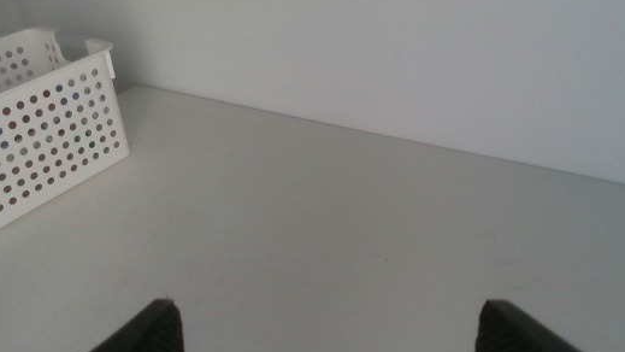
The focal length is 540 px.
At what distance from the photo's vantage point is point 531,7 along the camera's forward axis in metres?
0.534

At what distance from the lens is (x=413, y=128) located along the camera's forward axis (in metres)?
0.677

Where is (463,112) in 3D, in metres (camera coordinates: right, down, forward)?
(0.172, -0.072, 0.633)

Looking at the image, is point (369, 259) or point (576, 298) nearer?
point (576, 298)

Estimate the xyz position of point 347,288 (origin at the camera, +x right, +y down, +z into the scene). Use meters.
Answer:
(0.030, 0.098, 0.471)

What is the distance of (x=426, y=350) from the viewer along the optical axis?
0.410 metres

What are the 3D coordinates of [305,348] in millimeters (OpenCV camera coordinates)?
(-6, 134, 419)

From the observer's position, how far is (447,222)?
1.779 feet

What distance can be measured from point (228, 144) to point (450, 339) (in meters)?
0.409

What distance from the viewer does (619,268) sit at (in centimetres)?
46.9

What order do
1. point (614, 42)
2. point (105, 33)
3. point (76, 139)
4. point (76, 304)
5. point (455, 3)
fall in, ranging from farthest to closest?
point (105, 33), point (76, 139), point (455, 3), point (614, 42), point (76, 304)

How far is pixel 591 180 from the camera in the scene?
1.932ft

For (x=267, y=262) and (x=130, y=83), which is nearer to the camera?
(x=267, y=262)

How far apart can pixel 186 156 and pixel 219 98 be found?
0.514ft

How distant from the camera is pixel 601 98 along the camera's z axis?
55.0 centimetres

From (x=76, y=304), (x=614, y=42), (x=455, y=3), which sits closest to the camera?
(x=76, y=304)

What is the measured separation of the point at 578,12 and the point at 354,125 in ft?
0.954

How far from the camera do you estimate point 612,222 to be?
0.524 meters

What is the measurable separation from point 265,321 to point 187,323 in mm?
66

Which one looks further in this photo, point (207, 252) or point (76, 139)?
point (76, 139)

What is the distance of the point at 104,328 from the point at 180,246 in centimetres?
11.5

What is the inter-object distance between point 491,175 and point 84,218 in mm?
453

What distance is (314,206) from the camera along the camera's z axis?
1.907 ft
